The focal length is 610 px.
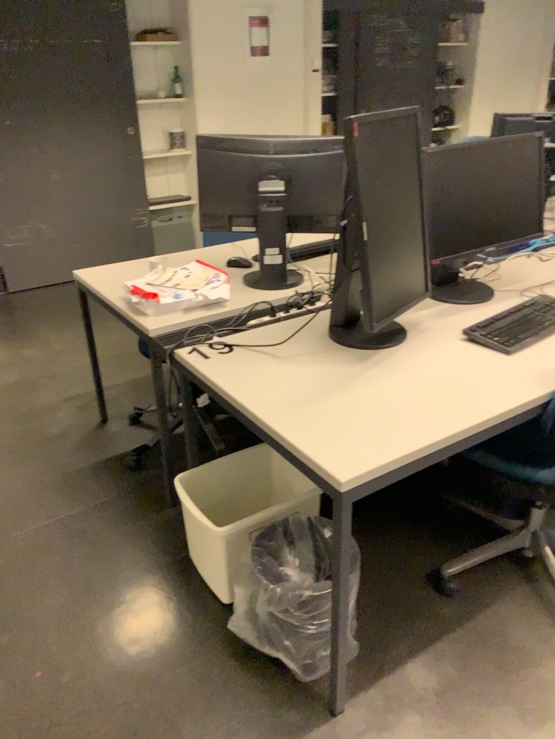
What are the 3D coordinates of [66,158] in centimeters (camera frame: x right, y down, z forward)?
(-153, -148, 447)

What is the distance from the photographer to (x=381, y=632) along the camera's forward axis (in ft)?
5.81

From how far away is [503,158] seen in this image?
209cm

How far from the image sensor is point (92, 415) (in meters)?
2.93

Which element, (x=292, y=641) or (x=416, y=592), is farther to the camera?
(x=416, y=592)

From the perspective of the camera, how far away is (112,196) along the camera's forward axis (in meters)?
4.84

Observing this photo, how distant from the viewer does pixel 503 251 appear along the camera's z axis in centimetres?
272

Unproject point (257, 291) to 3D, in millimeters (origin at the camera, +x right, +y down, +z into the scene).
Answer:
(-72, -263, 2303)

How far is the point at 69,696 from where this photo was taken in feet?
5.29

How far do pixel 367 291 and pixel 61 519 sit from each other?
56.0 inches

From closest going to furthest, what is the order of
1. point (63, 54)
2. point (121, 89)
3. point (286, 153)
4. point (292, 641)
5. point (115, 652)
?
1. point (292, 641)
2. point (115, 652)
3. point (286, 153)
4. point (63, 54)
5. point (121, 89)

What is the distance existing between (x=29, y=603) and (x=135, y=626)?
37 centimetres

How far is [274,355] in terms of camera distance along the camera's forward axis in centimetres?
179

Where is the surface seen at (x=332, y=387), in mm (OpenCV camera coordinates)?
(147, 67, 1607)

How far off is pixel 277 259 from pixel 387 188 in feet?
2.59

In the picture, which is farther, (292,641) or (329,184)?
(329,184)

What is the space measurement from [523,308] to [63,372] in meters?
2.39

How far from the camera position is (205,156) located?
2254 millimetres

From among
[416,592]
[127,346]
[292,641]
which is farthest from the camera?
[127,346]

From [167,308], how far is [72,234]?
2.98 metres

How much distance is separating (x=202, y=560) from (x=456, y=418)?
2.94 ft

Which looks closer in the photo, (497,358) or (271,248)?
(497,358)

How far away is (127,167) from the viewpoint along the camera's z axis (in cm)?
489
